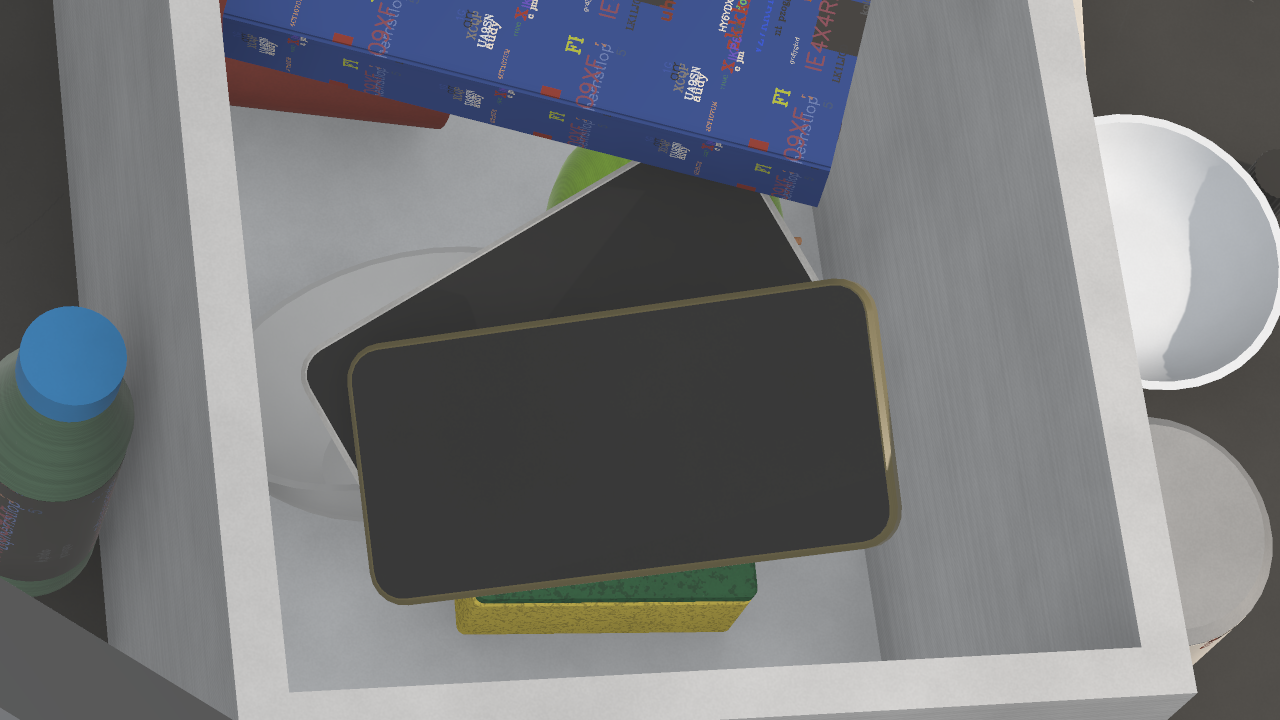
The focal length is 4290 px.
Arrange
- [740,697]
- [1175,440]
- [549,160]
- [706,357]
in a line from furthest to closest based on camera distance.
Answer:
[549,160]
[1175,440]
[706,357]
[740,697]

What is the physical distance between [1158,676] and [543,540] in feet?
0.606

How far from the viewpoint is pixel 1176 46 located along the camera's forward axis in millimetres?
1492

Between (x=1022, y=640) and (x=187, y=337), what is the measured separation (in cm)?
26.6

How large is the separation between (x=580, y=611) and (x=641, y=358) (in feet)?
0.459

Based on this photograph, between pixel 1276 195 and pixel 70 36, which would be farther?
pixel 1276 195

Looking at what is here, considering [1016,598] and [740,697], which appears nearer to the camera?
[740,697]

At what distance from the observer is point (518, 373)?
1229 millimetres

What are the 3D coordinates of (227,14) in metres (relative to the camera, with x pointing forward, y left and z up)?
(1.219, 0.117, 0.098)

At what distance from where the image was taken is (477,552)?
1231mm

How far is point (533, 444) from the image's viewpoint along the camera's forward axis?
4.026 feet

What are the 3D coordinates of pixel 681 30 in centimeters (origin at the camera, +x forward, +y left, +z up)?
(122.9, -1.2, 9.4)

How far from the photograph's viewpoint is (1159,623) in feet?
3.808

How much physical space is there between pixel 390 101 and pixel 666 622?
18.7cm

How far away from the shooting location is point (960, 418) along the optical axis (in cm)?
129.4

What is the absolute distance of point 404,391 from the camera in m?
1.239

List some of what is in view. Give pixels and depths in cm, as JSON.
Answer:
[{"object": "phone", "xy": [625, 443], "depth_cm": 121.9}]

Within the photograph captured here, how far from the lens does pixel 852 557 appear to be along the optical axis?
4.551 feet
